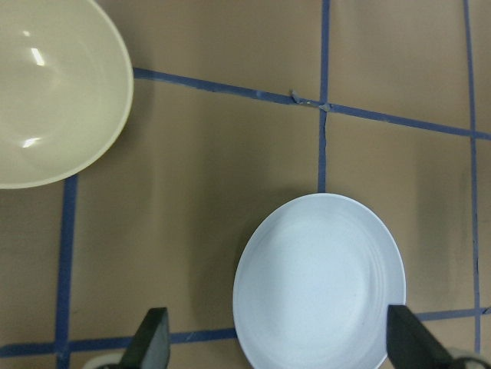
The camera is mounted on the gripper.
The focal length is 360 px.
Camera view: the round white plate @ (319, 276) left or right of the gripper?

Right

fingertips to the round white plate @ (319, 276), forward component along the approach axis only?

21.2 cm

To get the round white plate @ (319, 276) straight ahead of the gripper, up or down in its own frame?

Down

